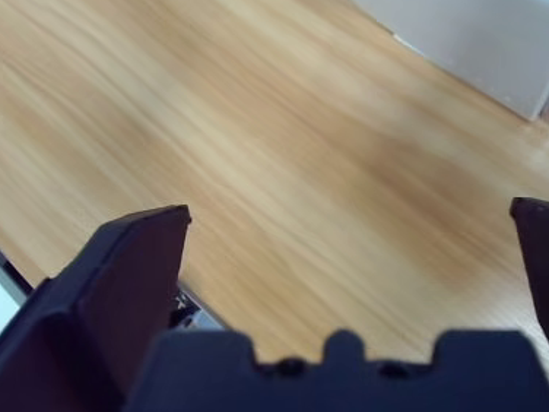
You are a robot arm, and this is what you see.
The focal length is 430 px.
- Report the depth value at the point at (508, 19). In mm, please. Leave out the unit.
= 200
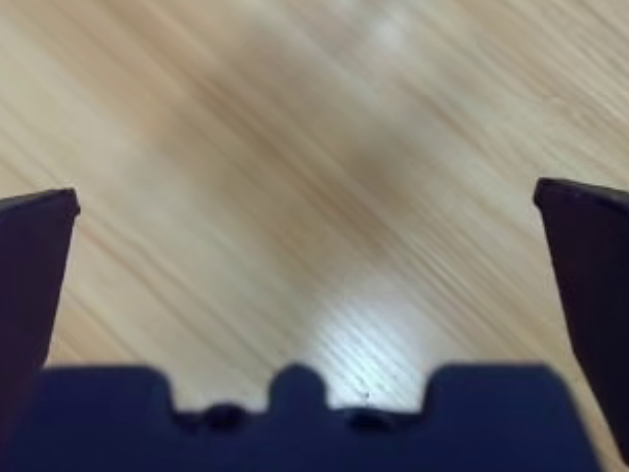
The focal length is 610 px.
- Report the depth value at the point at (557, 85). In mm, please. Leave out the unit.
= 287
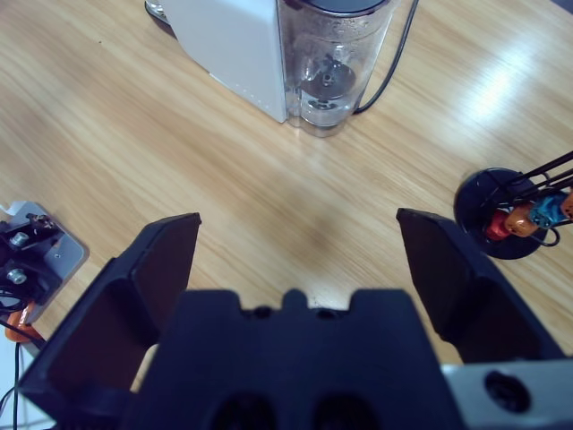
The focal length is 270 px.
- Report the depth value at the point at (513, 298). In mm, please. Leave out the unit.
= 65
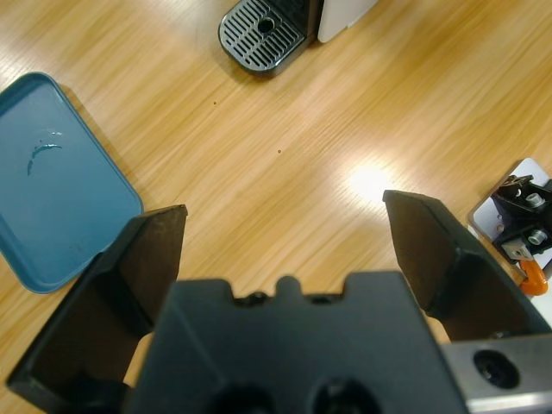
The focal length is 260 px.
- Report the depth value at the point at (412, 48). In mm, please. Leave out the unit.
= 316
